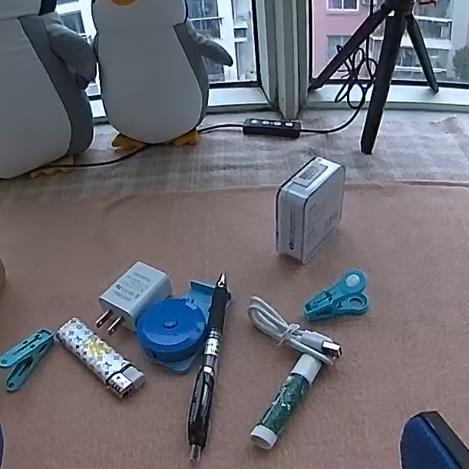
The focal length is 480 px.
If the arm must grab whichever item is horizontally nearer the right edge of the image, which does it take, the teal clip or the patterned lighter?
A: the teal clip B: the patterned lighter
B

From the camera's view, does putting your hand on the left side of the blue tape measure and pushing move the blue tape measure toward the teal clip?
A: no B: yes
A

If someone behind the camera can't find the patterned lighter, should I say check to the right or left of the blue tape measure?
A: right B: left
B

